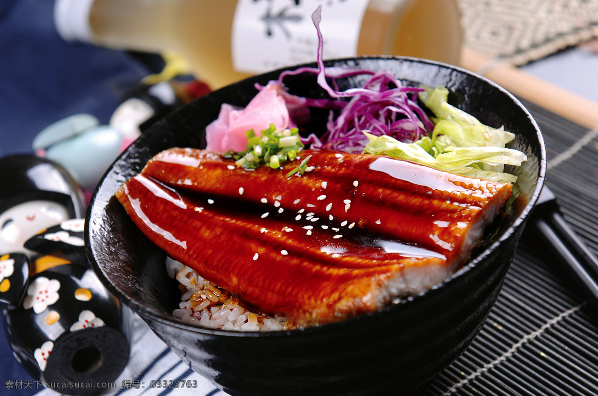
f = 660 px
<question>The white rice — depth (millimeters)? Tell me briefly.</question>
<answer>Roughly 243 mm from the viewpoint.</answer>
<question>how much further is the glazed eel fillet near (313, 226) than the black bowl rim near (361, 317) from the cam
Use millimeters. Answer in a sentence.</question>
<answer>That's about 45 mm.</answer>
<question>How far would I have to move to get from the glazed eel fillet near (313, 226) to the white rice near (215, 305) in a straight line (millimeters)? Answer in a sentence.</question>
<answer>They're about 49 mm apart.</answer>
